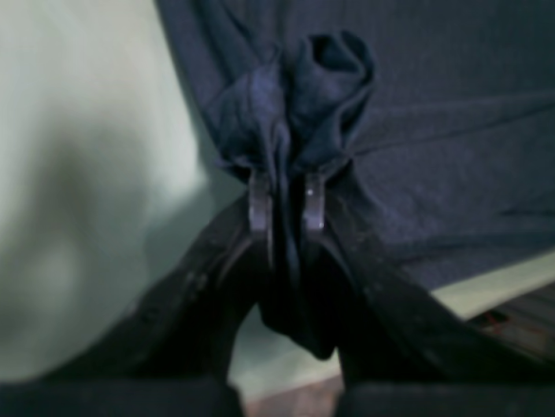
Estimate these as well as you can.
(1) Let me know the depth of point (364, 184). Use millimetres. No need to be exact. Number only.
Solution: 155
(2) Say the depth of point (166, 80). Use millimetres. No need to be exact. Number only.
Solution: 146
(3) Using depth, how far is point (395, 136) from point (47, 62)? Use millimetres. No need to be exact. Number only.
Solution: 164
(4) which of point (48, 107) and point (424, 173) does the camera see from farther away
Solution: point (424, 173)
